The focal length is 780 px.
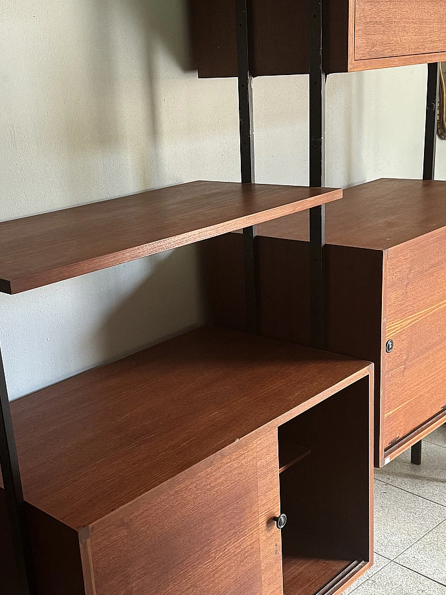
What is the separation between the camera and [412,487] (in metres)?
2.47

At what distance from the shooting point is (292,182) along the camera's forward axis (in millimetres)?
2168

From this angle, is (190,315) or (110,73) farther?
(190,315)

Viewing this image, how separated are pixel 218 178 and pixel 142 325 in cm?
42

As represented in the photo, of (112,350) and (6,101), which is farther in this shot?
(112,350)

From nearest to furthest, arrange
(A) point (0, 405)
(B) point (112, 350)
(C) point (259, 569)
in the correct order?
(A) point (0, 405), (C) point (259, 569), (B) point (112, 350)

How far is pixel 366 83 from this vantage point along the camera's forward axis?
2.31m

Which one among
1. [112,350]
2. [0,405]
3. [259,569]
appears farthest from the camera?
[112,350]

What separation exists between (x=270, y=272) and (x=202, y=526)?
69cm

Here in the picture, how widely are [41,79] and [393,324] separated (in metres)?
0.89

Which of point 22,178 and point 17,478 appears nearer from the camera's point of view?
point 17,478

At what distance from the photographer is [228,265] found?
1860 millimetres

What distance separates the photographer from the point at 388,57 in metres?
1.65

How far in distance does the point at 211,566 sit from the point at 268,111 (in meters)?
1.18

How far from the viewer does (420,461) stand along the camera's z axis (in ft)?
8.50

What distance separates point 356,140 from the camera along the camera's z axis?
2.33 metres

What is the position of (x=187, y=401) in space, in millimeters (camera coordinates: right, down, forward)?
(-70, 203, 1508)

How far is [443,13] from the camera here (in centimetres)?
179

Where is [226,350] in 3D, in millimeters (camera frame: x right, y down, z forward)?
(6, 122, 1770)

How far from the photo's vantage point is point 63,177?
1.58 metres

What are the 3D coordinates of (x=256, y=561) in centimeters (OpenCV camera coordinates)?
(6, 49, 144)

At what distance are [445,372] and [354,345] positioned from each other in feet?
1.35

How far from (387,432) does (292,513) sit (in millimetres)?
310
